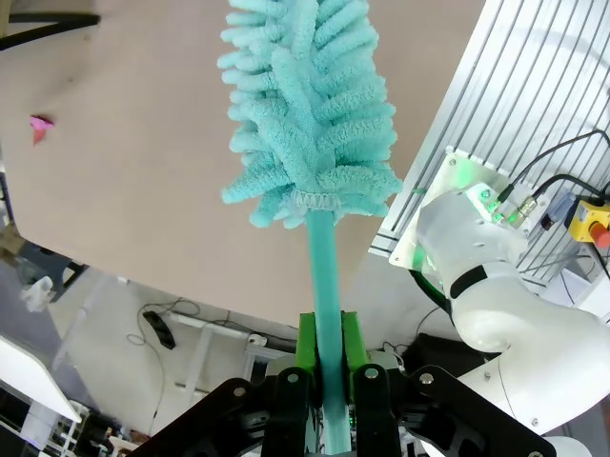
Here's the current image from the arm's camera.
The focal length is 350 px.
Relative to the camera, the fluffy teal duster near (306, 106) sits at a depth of 10.3 cm.
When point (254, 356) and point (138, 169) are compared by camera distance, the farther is point (254, 356).
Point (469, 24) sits 28.0 cm from the camera.
